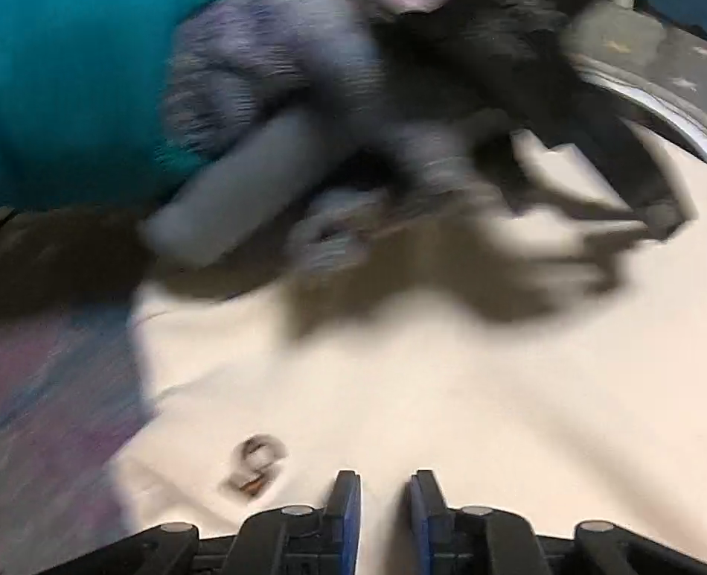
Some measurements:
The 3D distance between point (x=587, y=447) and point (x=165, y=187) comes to 6.7 in.
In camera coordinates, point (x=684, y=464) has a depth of 6.0 in.
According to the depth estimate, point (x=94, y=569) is 2.7 in from the camera.
